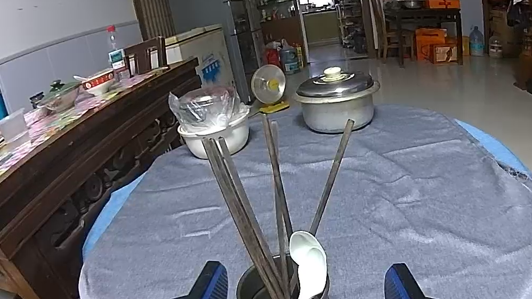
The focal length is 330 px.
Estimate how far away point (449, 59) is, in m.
3.864
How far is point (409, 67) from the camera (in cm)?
375.3
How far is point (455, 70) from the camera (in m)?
3.478
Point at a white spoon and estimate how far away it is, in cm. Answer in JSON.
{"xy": [311, 258], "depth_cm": 26.5}
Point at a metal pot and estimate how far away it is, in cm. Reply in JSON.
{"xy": [331, 97], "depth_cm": 72.7}
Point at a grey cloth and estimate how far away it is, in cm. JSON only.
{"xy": [420, 196], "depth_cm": 50.5}
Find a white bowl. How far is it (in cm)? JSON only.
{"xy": [236, 134], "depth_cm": 74.7}
